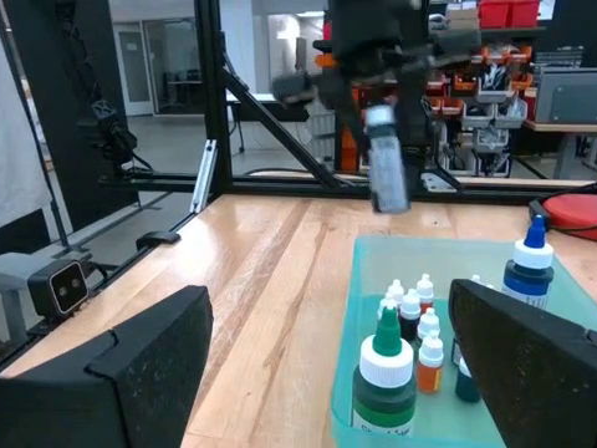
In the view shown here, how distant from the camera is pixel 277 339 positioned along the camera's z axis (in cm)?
37.2

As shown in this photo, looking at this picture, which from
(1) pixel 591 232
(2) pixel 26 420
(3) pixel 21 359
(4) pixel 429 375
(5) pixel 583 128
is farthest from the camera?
(5) pixel 583 128

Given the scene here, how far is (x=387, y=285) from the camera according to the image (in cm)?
42.7

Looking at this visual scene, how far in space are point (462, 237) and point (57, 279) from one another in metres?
0.510

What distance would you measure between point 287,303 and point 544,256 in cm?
24.1

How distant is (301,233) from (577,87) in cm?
191.3

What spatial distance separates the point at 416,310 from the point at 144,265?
34.3 cm

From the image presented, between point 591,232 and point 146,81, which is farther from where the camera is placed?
point 146,81

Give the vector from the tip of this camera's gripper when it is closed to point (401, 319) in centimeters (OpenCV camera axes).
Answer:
(8.1, 6.4, 24.5)

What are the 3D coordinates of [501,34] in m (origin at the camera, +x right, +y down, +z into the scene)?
(0.907, -0.846, 1.806)

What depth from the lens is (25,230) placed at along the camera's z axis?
89.93 inches

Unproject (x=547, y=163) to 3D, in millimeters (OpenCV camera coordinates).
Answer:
(1678, -405, 2726)

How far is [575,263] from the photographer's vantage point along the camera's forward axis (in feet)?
1.637

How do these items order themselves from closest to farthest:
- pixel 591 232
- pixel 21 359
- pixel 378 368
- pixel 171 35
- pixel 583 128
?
pixel 378 368 < pixel 21 359 < pixel 591 232 < pixel 583 128 < pixel 171 35

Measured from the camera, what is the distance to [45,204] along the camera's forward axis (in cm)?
232.8

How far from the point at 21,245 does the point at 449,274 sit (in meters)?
2.558

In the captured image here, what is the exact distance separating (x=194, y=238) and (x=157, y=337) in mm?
540

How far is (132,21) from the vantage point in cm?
418.8

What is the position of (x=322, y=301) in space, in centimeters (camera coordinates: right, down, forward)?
(2.6, 8.3, 43.0)

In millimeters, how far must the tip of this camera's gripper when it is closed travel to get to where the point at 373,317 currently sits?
305

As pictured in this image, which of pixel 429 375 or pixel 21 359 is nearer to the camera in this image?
pixel 429 375

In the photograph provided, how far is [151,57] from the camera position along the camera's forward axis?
14.069ft

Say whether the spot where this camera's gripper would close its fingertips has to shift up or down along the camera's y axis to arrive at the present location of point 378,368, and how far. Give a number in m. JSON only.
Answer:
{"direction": "down", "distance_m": 0.056}

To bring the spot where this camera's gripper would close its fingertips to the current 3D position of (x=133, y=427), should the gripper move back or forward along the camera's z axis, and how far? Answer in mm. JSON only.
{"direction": "back", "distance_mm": 47}

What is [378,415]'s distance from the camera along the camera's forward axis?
0.697 feet

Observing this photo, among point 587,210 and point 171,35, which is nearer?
point 587,210

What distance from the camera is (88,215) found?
2.685 m
